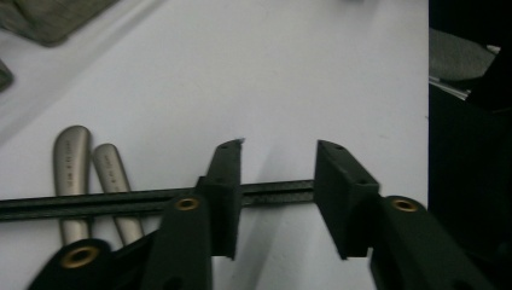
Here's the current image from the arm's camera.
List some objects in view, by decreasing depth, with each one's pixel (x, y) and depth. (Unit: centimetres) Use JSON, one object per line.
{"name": "grey fabric object", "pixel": [452, 58], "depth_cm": 124.0}
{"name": "silver metal utensil handle", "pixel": [106, 158], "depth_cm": 14.4}
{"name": "silver metal utensil handle", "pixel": [71, 146], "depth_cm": 14.3}

